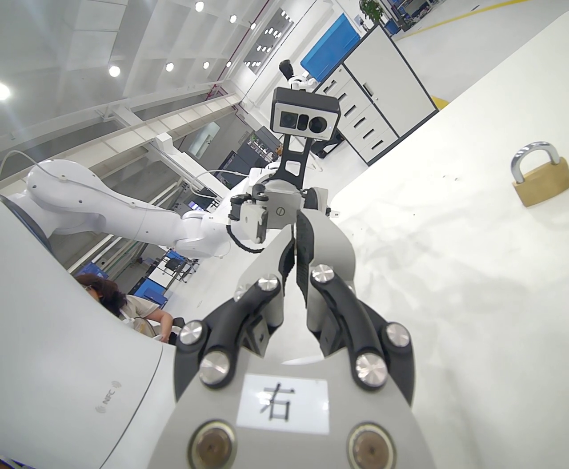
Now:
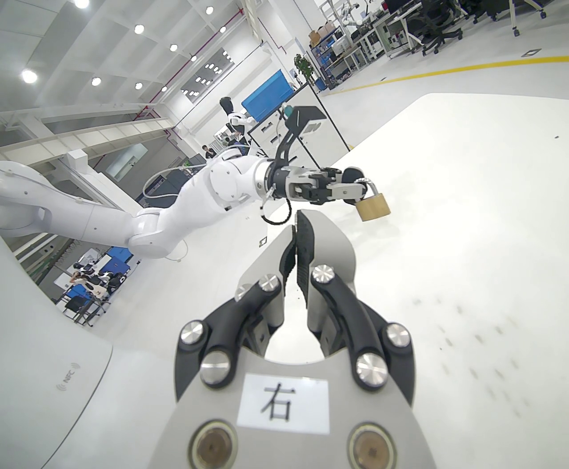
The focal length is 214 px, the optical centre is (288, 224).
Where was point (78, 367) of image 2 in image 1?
[118, 385]
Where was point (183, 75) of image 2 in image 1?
[245, 46]
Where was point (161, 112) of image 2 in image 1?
[228, 88]
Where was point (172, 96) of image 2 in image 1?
[236, 70]
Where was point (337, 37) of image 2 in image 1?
out of view
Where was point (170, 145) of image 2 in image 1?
[238, 121]
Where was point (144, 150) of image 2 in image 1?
[217, 128]
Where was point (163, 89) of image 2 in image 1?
[228, 64]
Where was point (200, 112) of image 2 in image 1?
[263, 82]
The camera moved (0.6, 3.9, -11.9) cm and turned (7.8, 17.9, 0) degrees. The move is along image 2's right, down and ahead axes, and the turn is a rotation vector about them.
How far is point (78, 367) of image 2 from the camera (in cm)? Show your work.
In image 1: (118, 385)
Lens distortion: too large to triangulate
Estimated depth ≈ 27.0 cm
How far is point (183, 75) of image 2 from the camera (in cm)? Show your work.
In image 1: (245, 46)
Lens distortion: too large to triangulate
Estimated depth ≈ 572.5 cm
